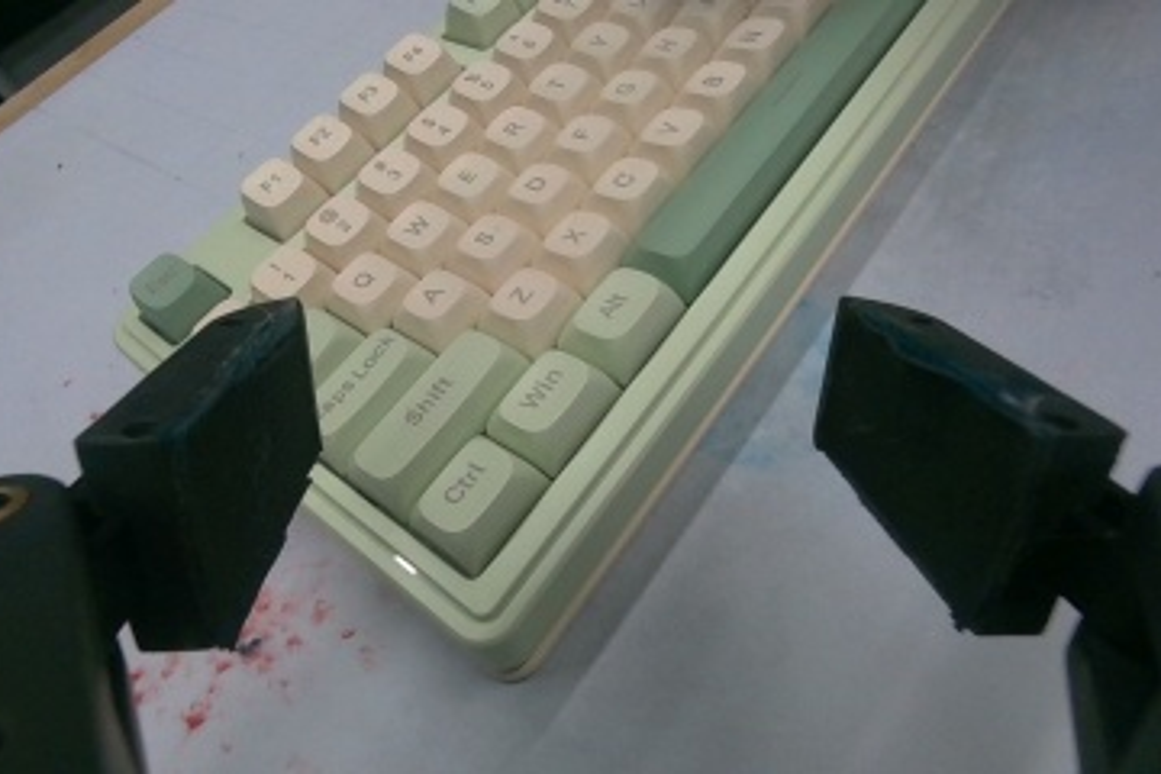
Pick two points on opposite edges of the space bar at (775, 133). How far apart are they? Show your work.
Actual size ≈ 1.8 cm
Edge pixels: (744, 109), (805, 157)
Size in pixels = √((805 − 744)² + (157 − 109)²) = 78 px
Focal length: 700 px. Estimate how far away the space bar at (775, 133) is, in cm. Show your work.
Depth = focal length × actual size / size in pixels = 700 × 1.8 / 78 = 16.2 cm
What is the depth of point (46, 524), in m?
0.07
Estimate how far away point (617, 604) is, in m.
0.14
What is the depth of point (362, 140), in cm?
19.1
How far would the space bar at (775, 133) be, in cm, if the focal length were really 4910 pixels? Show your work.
Depth = focal length × actual size / size in pixels = 4910 × 1.8 / 78 = 113.3 cm
